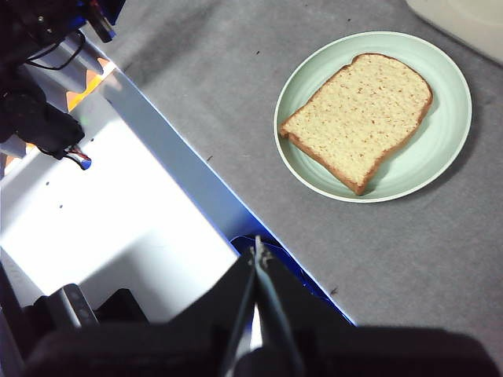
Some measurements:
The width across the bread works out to 14.1 cm.
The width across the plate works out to 19.6 cm.
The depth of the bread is 38.5 cm.
